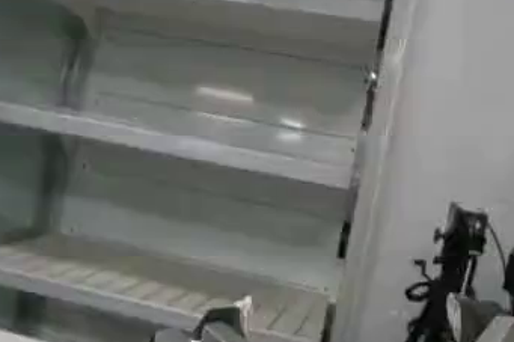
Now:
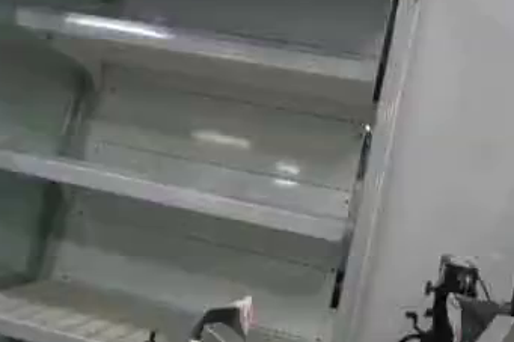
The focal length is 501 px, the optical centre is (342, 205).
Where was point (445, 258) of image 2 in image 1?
[454, 204]
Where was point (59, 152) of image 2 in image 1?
[57, 104]
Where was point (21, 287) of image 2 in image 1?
[28, 240]
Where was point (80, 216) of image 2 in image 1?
[84, 168]
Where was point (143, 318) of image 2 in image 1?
[152, 270]
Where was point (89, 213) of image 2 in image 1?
[93, 165]
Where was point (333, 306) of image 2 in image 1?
[341, 257]
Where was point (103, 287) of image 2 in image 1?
[110, 240]
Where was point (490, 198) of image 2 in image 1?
[500, 144]
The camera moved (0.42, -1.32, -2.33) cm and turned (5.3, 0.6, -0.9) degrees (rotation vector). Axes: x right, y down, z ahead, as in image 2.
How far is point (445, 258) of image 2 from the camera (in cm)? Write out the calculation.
Match in image 1: (454, 204)
Lens distortion: small
Corrected for the turn = (454, 204) rotated by (-5.3, -0.6, 0.9) degrees = (449, 252)
Disparity in y = 252 − 258 = -6 px, too small to triangulate
Depth by eye ≈ 116.4 cm
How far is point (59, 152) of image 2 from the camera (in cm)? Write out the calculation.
Match in image 1: (57, 104)
Lens distortion: small
Corrected for the turn = (57, 104) rotated by (-5.3, -0.6, 0.9) degrees = (55, 147)
Disparity in y = 147 − 152 = -5 px, too small to triangulate
Depth by eye ≈ 146.5 cm
